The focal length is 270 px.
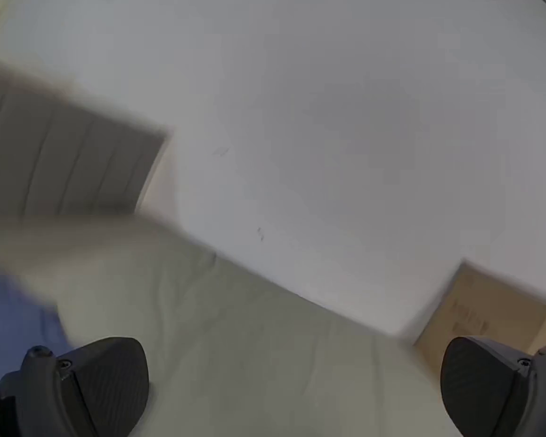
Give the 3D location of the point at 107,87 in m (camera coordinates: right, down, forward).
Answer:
(-0.927, -0.712, 1.189)

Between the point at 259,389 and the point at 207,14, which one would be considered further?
the point at 207,14

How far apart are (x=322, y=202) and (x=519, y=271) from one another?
1.166 metres

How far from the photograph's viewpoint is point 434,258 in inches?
42.59

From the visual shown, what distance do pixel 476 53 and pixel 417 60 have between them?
390 millimetres

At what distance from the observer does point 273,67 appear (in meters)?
1.096

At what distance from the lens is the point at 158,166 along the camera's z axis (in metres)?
1.191

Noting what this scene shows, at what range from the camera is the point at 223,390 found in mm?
444

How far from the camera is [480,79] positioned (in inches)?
37.58

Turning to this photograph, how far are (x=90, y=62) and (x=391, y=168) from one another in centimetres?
176.8

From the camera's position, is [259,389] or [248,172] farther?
[248,172]

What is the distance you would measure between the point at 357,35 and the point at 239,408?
1442 millimetres

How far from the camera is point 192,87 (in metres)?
1.142

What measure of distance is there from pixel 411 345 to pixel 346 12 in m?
1.607

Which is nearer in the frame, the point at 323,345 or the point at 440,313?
the point at 323,345

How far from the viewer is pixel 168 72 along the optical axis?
1147 millimetres

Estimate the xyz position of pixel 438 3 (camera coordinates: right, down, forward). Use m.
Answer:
(0.873, -1.186, 0.949)

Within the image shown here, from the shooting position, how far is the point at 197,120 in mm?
1155

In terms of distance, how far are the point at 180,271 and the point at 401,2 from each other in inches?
63.99

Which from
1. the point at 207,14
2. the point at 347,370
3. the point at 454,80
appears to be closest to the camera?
the point at 347,370

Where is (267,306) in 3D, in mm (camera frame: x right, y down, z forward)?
(-22, 305, 895)

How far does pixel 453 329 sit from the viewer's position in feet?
2.990

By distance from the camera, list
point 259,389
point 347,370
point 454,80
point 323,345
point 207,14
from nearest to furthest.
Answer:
1. point 259,389
2. point 347,370
3. point 323,345
4. point 454,80
5. point 207,14
